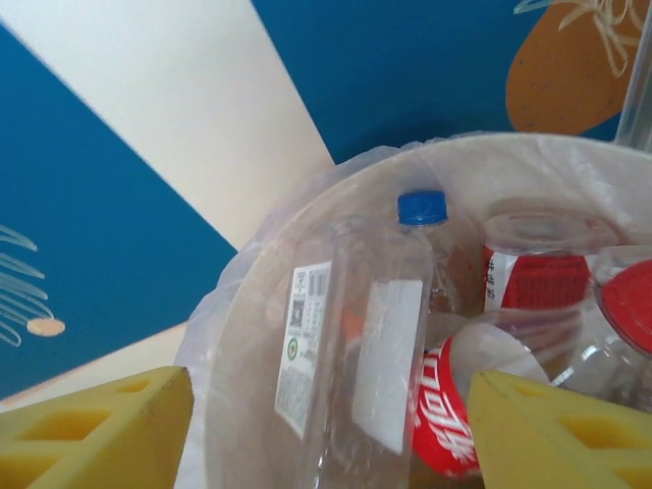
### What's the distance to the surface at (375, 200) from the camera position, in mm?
257

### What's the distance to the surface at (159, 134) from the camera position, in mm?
281

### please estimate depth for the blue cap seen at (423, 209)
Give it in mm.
244

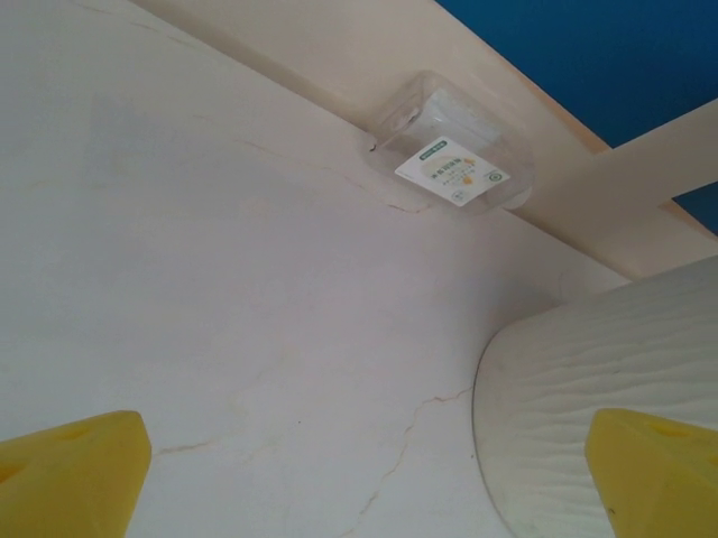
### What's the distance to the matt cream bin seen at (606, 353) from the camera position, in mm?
280

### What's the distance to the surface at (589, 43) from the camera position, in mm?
321

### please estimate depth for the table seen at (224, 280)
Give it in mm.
284

